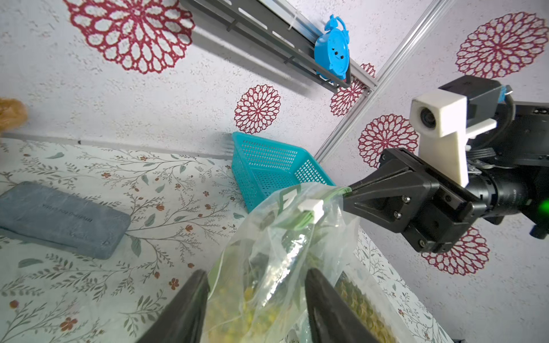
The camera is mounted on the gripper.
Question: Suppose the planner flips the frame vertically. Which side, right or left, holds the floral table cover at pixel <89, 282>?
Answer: left

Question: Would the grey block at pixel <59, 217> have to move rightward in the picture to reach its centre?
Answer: yes

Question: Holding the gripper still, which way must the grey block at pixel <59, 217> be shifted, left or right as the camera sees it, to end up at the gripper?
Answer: right

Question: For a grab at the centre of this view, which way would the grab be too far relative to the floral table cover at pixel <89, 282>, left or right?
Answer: right

